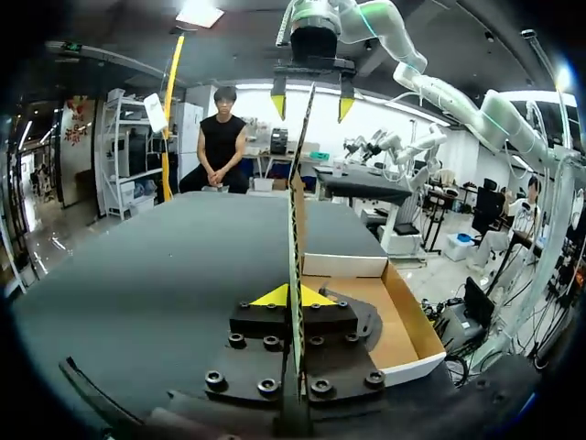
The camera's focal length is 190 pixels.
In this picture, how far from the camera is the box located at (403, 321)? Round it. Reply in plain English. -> From the lens, the box located at (403, 321) is about 0.2 m away.
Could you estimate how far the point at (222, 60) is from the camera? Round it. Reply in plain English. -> The depth of the point at (222, 60) is 3.2 m.
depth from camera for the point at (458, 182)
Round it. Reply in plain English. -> The depth at the point at (458, 182) is 4.3 m.
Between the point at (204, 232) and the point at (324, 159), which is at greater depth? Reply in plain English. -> Between the point at (204, 232) and the point at (324, 159), the object deeper in the scene is the point at (324, 159).
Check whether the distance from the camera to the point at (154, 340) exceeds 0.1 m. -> yes
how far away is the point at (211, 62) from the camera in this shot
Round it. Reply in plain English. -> Looking through the camera, the point at (211, 62) is about 3.1 m away.
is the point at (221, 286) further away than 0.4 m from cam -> no
